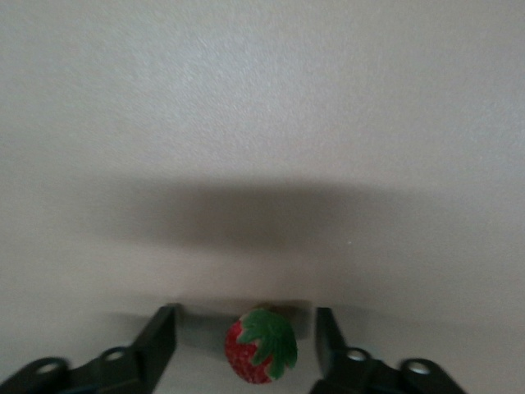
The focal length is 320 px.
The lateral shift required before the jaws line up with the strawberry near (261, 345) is 0.9cm to the right.
